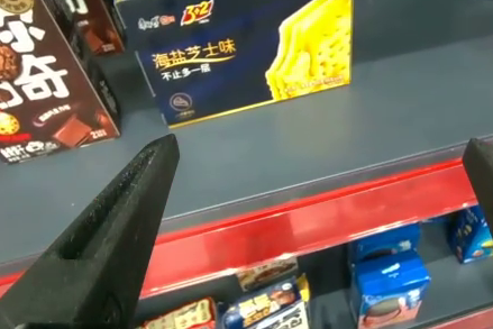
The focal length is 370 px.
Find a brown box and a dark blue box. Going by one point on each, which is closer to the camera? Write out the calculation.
Brown box: at (10, 64), depth ≈ 23.2 cm
Dark blue box: at (247, 46), depth ≈ 26.7 cm
Compare the depths: 23.2 < 26.7
Closer: brown box
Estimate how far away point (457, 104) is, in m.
0.29
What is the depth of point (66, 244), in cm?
8.0
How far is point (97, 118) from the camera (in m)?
0.28
